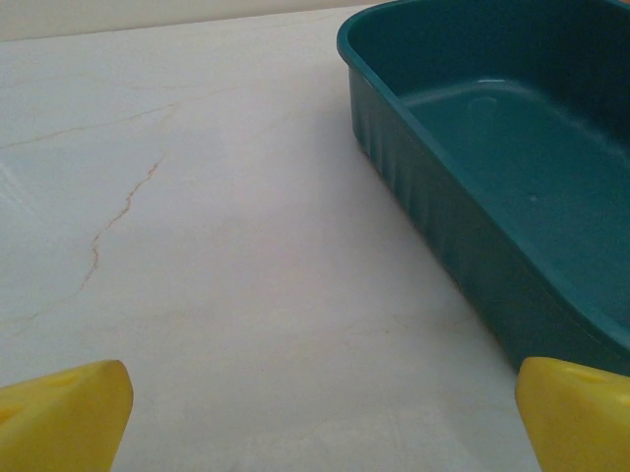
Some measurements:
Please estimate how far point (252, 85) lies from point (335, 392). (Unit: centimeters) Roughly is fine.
24cm

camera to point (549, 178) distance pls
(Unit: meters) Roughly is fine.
0.22m

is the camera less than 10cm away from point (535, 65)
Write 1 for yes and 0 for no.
0

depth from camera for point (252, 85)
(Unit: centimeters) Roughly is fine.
30cm

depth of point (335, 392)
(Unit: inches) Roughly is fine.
6in

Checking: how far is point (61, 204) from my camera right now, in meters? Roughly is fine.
0.22m

